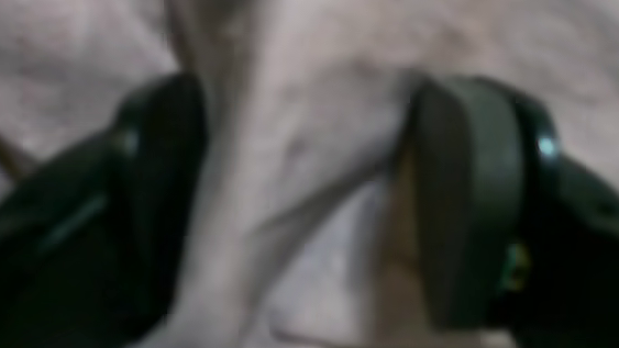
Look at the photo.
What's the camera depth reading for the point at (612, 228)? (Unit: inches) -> ~2.9 inches.
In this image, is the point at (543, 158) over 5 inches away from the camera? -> No.
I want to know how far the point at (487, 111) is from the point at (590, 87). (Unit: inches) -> ~2.1 inches.
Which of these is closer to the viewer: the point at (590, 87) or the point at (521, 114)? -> The point at (521, 114).
